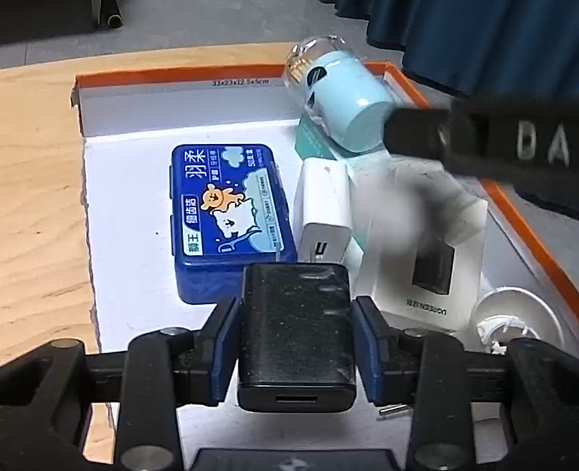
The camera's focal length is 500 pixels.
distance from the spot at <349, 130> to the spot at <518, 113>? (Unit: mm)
Around 193 millimetres, point to point.
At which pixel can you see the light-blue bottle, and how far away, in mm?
<343, 104>, 275 millimetres
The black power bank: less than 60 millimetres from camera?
No
